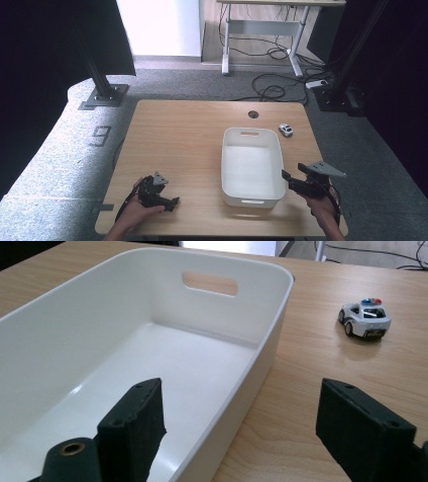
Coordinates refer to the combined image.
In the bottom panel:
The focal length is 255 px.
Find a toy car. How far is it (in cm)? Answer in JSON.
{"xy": [364, 319], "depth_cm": 28.0}
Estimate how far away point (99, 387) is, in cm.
27.5
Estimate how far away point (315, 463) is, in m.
0.202
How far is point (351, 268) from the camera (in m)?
0.422
